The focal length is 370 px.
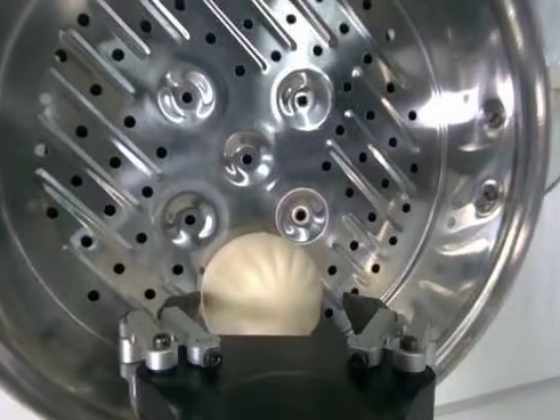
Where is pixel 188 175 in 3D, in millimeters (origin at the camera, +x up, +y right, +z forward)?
(22, -57, 230)

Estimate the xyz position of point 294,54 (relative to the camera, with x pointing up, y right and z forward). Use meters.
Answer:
(0.099, 0.009, 0.239)

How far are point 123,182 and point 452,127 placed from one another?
8.48 inches

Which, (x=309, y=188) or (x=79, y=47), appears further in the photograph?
(x=309, y=188)

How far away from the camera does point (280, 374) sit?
5.51 inches

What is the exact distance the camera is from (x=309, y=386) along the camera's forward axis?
13.4cm

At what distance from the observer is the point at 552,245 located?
0.515 metres

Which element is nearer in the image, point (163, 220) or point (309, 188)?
point (163, 220)

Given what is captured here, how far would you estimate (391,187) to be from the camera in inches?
10.50

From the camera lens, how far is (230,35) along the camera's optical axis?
0.743 feet

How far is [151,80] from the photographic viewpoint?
21.7 centimetres

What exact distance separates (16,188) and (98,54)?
8.8cm

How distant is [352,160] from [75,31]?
0.609 ft

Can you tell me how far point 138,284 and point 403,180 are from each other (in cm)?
19.2

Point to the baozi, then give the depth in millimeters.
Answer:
(261, 285), 220 millimeters

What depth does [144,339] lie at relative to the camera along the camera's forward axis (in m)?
0.145

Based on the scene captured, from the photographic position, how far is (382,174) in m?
0.265

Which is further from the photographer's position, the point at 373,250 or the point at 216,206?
the point at 373,250
